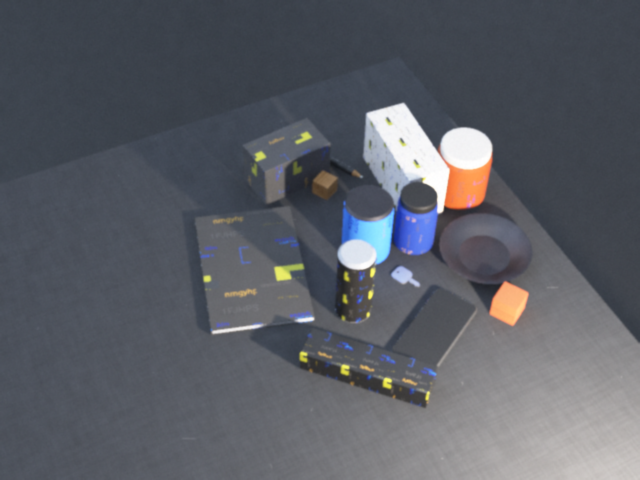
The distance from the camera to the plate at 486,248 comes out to 1.68 meters.
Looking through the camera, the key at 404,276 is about 1.65 meters away.
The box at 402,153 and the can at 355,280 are 0.27 meters apart.
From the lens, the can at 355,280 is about 1.51 meters away.
